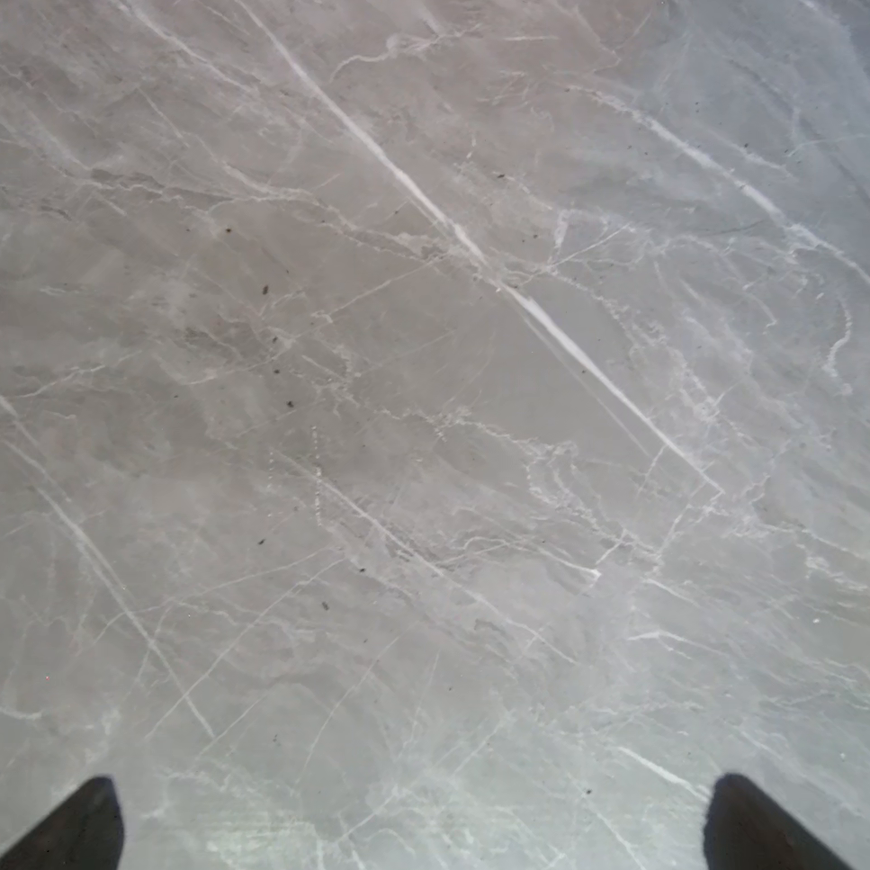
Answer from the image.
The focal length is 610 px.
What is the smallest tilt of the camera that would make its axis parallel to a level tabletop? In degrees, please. 74
